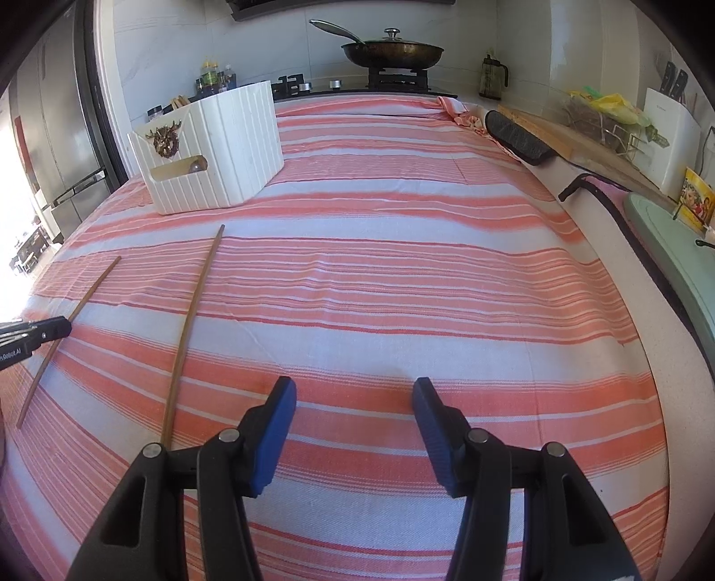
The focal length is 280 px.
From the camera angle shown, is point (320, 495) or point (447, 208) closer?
point (320, 495)

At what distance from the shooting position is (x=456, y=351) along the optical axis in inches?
5.38

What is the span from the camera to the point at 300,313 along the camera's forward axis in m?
0.161

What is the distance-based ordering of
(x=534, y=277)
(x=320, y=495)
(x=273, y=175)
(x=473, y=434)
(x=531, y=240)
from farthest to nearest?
(x=273, y=175) > (x=531, y=240) > (x=534, y=277) > (x=320, y=495) > (x=473, y=434)

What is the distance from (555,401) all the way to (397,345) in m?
0.095

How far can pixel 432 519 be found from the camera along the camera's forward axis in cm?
8.5

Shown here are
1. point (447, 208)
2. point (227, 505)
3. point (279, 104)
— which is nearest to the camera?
point (227, 505)

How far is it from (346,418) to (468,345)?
2.94 inches

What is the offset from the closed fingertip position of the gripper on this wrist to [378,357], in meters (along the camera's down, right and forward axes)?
(-0.011, 0.012, 0.010)

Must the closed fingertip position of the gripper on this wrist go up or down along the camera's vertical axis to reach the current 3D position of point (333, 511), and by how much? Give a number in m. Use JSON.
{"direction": "down", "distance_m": 0.048}

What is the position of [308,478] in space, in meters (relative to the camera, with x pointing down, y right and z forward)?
(0.073, -0.019, 0.101)

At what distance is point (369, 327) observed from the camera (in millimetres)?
151

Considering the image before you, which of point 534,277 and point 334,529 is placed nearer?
point 334,529

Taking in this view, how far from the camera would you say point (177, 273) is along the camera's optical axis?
192 mm

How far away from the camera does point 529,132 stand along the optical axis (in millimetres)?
264

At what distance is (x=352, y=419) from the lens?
0.390ft

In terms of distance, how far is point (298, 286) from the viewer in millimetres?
175

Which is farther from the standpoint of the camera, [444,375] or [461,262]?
[461,262]

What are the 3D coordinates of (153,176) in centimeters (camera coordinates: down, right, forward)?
(-15.8, -23.7, 23.4)

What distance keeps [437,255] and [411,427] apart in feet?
0.398

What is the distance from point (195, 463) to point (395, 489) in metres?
0.079

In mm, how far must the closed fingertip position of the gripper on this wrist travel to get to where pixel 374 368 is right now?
14

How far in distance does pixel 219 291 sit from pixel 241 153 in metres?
0.156

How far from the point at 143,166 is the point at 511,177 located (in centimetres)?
44.7

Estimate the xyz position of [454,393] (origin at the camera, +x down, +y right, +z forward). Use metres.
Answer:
(0.041, 0.049, 0.123)

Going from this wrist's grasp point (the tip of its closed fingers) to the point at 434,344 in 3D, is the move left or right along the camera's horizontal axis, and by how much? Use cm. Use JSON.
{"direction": "right", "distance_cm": 4.3}

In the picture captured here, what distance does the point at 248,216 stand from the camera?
0.238 meters
